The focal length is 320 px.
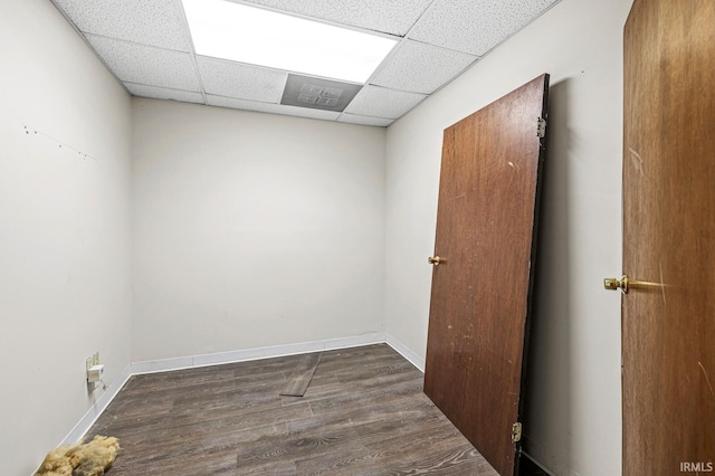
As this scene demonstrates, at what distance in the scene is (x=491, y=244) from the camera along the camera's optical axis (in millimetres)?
1778

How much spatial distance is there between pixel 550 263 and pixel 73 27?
2.85 meters

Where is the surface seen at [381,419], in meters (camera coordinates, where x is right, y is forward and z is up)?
(0.15, 2.03, -1.17)

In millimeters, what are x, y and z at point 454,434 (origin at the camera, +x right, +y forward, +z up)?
(579, 1889, -1175)

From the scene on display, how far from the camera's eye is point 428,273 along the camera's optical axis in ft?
8.64

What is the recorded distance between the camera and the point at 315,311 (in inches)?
127

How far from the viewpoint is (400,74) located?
7.41 feet

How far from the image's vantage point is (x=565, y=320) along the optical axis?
4.94 ft

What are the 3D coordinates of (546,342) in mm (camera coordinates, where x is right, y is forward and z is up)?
(959, 1597, -529)

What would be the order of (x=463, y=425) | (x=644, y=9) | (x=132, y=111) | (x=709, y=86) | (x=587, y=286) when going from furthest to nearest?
(x=132, y=111) → (x=463, y=425) → (x=587, y=286) → (x=644, y=9) → (x=709, y=86)

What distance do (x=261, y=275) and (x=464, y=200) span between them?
2.00m

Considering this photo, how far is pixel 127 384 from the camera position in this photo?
2.48 metres

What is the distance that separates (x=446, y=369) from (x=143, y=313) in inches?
99.1

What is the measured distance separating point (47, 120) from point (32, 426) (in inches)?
56.7

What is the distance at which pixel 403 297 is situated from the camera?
3074mm

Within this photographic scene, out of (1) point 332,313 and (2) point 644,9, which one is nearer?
(2) point 644,9

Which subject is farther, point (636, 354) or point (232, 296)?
point (232, 296)

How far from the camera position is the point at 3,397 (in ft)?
4.13

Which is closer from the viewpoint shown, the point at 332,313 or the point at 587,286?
the point at 587,286

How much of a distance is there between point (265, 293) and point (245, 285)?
203mm

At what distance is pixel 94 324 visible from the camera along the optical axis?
6.61 feet

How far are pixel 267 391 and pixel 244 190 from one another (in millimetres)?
1754

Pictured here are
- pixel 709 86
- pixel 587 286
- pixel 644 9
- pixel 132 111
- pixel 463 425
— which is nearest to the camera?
pixel 709 86
